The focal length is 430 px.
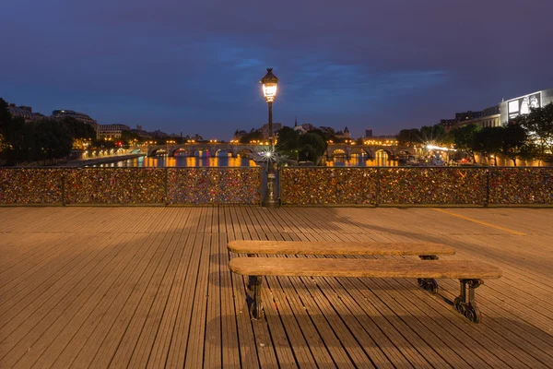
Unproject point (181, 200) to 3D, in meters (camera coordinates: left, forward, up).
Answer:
(2.68, 12.19, -0.45)

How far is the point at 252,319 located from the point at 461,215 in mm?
8074

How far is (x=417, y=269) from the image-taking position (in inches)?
163

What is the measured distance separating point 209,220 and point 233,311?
18.2 feet

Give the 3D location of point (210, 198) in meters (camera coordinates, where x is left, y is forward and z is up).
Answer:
(1.84, 12.10, -0.40)

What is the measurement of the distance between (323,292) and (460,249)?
319 centimetres

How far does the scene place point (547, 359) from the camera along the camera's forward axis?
3.53 meters

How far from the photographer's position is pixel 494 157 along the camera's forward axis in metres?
74.4

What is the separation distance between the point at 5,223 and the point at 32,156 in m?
56.1

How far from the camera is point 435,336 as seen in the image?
3938 millimetres

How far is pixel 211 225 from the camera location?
9188 millimetres

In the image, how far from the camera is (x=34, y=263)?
20.4 ft

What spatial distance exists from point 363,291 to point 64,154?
239 ft

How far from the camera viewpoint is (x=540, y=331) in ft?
13.2

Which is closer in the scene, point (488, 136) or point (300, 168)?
point (300, 168)

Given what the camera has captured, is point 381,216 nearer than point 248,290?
No

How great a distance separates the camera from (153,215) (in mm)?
10617

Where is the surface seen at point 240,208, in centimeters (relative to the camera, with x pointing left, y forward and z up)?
(97, 1160, -65)

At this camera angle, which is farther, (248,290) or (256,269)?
(248,290)

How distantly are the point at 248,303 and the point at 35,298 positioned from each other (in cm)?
237

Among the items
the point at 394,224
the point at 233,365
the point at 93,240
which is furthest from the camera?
the point at 394,224

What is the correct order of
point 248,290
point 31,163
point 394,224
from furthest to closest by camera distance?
point 31,163
point 394,224
point 248,290

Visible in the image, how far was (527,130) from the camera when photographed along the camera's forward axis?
197 ft
